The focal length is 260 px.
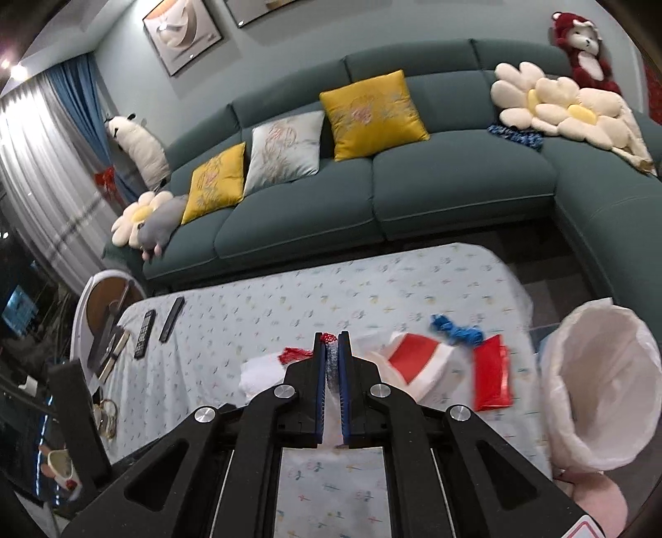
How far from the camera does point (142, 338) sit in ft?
2.011

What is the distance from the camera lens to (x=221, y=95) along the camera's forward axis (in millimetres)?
1215

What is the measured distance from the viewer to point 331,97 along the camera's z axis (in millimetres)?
1022

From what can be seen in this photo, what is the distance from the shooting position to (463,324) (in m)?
0.347

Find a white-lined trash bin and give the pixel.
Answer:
(600, 389)

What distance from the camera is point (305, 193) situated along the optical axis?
96.2 cm

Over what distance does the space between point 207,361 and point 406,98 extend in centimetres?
122.8

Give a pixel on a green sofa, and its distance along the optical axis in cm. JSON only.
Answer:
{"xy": [372, 195], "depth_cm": 83.7}

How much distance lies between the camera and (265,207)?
1.019 m

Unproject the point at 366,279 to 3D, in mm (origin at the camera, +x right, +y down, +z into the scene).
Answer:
(63, 2, 483)

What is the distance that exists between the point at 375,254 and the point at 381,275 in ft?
1.736

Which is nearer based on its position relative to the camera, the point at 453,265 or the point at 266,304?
the point at 453,265

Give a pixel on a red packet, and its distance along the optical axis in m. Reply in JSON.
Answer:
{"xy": [492, 377], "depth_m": 0.250}

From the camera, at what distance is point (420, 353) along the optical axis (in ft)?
1.030

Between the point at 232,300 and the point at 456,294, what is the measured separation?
1.602 ft

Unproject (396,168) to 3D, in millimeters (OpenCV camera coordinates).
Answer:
(235, -406, 865)

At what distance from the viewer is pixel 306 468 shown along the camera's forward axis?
277 millimetres

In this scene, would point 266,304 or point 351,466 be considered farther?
point 266,304

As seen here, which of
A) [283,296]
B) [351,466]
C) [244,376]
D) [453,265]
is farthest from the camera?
[283,296]

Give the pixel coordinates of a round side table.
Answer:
(104, 306)

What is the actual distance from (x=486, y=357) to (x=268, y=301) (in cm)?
43.0
